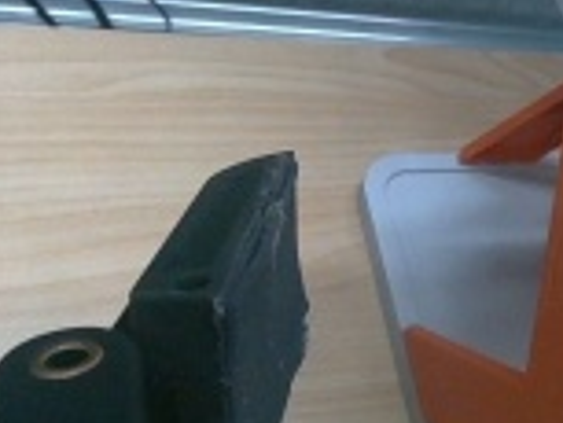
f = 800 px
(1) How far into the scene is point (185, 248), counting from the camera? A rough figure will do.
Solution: 8 cm
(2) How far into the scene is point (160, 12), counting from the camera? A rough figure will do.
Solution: 125 cm
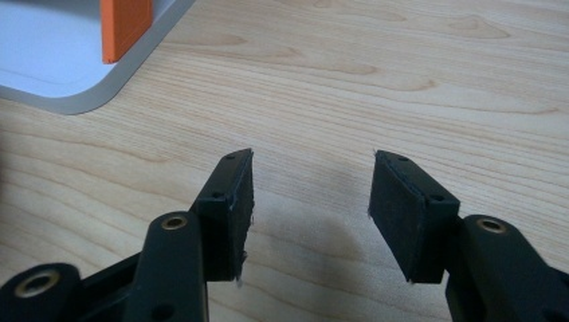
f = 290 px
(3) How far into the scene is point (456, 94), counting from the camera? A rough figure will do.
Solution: 16 cm
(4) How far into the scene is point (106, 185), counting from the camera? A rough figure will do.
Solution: 13 cm
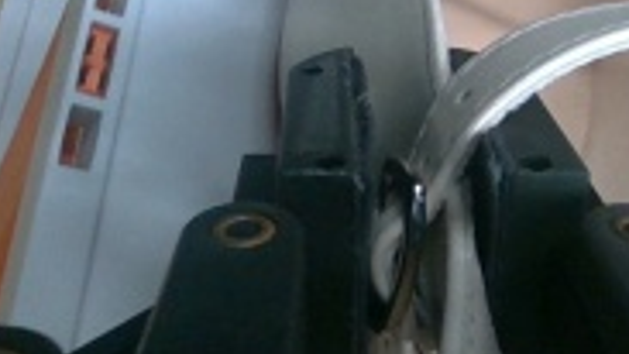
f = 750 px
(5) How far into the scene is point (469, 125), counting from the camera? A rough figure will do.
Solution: 8 cm
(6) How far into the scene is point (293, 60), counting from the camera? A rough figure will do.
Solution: 11 cm
